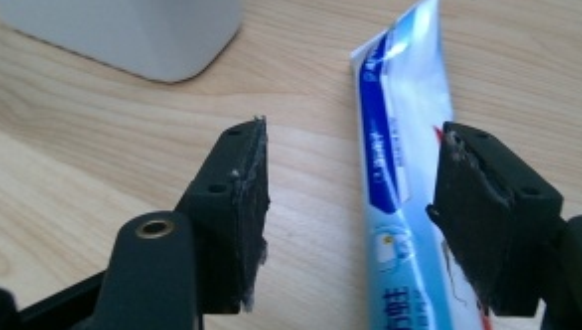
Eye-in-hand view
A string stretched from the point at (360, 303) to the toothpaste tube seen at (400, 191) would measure 1.8 in.
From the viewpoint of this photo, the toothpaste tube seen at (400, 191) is 5.7 in away.
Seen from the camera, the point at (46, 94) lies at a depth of 9.0 in.
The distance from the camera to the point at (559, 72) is 8.6 in.
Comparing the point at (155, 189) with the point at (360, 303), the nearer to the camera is the point at (360, 303).
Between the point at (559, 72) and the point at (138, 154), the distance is 8.6 in.
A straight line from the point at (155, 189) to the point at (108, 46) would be 3.2 in long.
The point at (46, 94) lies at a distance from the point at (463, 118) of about 8.4 in.
